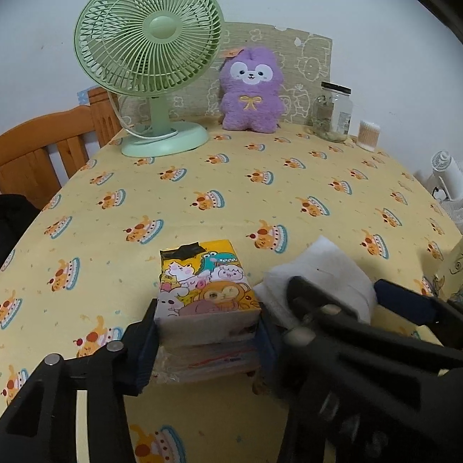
The purple plush seen at (252, 76) is how far from the camera (inches)? Just the number.
Answer:
14
Jaw opening for the cartoon-printed tissue pack seen at (208, 302) (inches)? Just the number.
Answer:
2
Find the depth of the white cloth seen at (323, 264). Give it in inches. Just the number.
Answer:
5
how far away is the cartoon-printed tissue pack seen at (208, 302) from the camera in this shot
Give it in inches. Just the number.
Answer:
4
